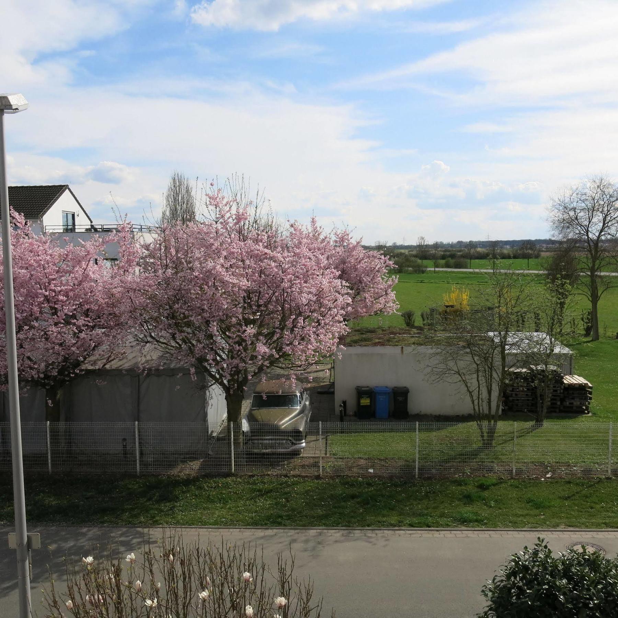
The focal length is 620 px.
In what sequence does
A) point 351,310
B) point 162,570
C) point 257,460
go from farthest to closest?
point 351,310, point 257,460, point 162,570

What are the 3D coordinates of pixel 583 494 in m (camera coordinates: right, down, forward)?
(5.25, 3.55, 11.90)

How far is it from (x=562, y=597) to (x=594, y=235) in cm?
3575

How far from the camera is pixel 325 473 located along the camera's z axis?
13.1 metres

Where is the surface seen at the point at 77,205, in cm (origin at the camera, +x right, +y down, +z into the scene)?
(-1498, -667, 4031)

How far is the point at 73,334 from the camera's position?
14.0 m

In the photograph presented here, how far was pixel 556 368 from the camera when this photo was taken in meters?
16.9

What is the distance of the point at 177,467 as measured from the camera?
1368 centimetres

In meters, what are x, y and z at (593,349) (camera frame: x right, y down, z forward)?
(14.65, 2.08, 32.12)

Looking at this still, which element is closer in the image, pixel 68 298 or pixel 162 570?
pixel 162 570

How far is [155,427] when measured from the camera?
46.2 ft

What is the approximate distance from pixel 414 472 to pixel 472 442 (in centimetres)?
231

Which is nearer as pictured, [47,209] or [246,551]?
[246,551]

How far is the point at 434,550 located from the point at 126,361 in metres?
8.90

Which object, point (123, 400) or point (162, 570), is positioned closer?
point (162, 570)

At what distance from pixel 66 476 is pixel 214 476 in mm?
3155

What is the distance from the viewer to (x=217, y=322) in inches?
521

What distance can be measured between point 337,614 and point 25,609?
377cm

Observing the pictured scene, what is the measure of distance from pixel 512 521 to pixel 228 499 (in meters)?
5.24

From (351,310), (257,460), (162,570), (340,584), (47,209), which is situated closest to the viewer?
(162,570)

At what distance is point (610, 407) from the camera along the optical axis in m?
19.0

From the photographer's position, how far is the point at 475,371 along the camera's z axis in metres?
16.3

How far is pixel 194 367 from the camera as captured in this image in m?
14.2
